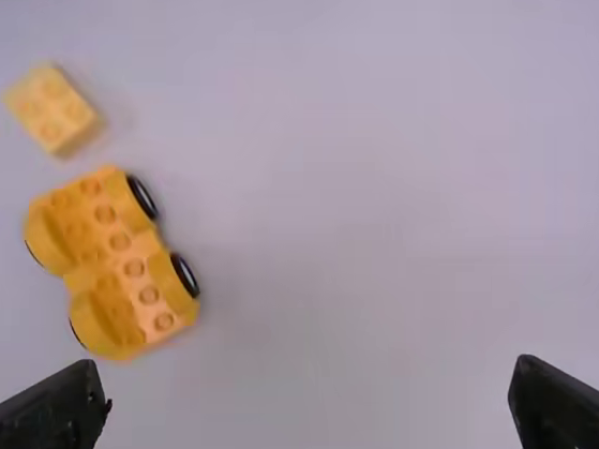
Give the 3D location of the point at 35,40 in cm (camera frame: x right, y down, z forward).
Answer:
(-15.0, -10.5, 23.9)

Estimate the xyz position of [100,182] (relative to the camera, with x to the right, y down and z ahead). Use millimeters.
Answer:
(-103, -22, 219)

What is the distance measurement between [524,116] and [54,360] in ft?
1.047

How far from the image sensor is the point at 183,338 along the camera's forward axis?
9.34 inches

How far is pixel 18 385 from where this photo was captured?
226 mm

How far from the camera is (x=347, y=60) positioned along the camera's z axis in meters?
0.260

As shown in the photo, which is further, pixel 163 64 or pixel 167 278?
pixel 163 64

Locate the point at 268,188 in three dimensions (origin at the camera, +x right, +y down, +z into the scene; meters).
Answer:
(-0.018, -0.021, 0.249)

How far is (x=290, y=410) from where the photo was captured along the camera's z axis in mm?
242

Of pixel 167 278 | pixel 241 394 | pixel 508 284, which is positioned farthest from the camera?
pixel 508 284

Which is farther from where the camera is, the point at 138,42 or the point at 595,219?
the point at 595,219

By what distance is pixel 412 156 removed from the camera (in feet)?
0.854

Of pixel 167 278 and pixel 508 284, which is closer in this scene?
pixel 167 278

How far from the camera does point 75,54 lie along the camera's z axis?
241 millimetres

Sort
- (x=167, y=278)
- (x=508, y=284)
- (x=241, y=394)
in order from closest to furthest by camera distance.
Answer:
(x=167, y=278)
(x=241, y=394)
(x=508, y=284)

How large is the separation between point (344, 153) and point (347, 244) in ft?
0.181

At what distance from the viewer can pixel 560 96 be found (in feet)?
0.903

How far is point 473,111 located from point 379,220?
94 mm

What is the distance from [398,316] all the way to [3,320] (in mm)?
221

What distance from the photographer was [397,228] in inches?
10.08

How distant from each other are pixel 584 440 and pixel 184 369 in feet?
0.677

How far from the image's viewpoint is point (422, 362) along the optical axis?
0.828 feet

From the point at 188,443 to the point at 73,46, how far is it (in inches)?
9.24
